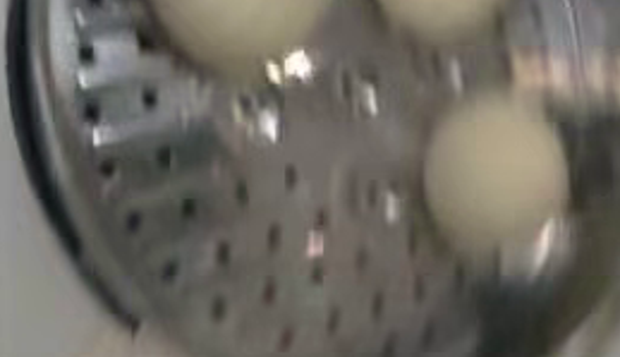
Question: camera to the surface at (x=77, y=180) distance pls
A rough figure will do.
Answer: 30cm from the camera.

Question: Q: distance between the surface at (x=298, y=231) and the surface at (x=321, y=202)? A rough figure will do.
Answer: Close to 2cm.

Question: The surface at (x=298, y=231) is less than 60cm from camera, true? Yes or no?
Answer: Yes

Question: Range to the surface at (x=369, y=216)? A rough figure will do.
Answer: 37cm.

